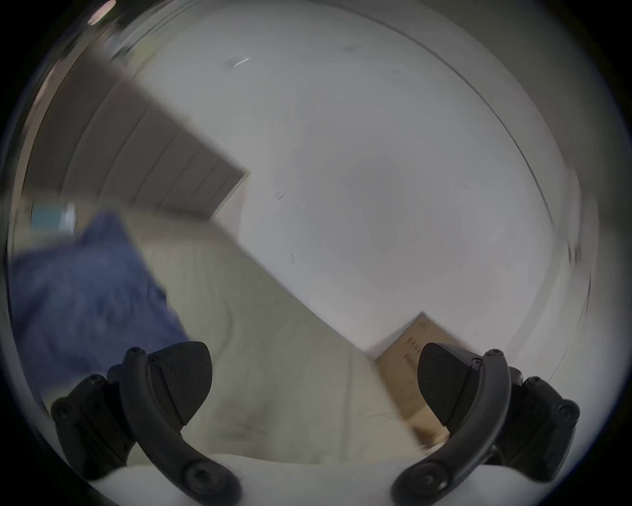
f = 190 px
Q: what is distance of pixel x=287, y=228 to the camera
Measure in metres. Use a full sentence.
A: The camera sees pixel x=287, y=228 at a depth of 1.124 meters.
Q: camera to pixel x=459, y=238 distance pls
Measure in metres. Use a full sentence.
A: The camera sees pixel x=459, y=238 at a depth of 1.100 meters.
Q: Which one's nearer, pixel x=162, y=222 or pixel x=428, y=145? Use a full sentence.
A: Of pixel x=428, y=145 and pixel x=162, y=222, the one nearer the lens is pixel x=162, y=222.
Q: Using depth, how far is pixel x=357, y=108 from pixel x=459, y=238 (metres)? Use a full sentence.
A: The real-world distance between pixel x=357, y=108 and pixel x=459, y=238 is approximately 1.176 meters.
